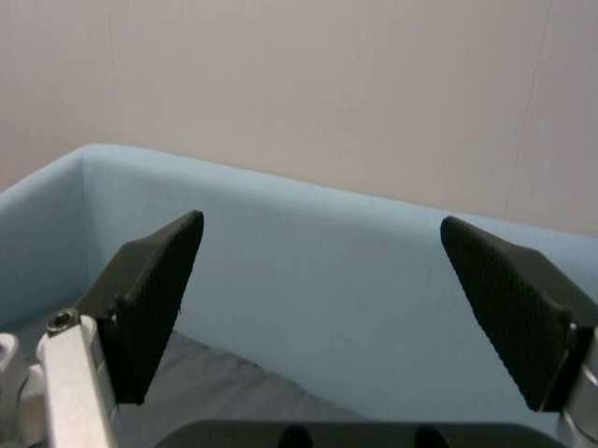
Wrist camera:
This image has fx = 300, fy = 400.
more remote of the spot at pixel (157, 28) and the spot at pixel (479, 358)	the spot at pixel (157, 28)
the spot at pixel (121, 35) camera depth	88.7 cm
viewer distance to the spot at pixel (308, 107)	74.2 cm
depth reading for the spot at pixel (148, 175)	83.9 cm
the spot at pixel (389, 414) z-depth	70.7 cm
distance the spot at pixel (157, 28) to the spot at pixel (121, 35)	13.7 cm
